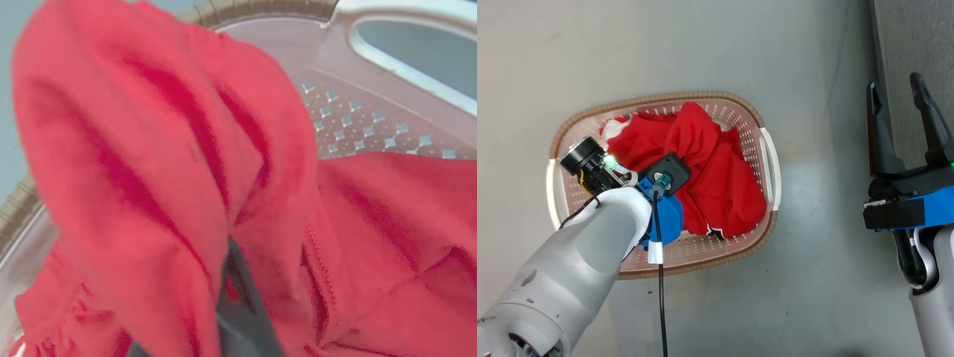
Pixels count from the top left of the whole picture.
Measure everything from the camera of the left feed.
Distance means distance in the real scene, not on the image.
How far from the spot at pixel (446, 110) is the spot at pixel (441, 179)? 3.0 centimeters
Between the spot at pixel (1, 148) and the spot at pixel (441, 179), which is at greater depth? The spot at pixel (1, 148)
Please tell me the depth of the spot at pixel (392, 155) as seen from the camera. 21.2 centimeters
Where along the depth axis is the spot at pixel (385, 189), counting from the camera? 19.5 centimeters
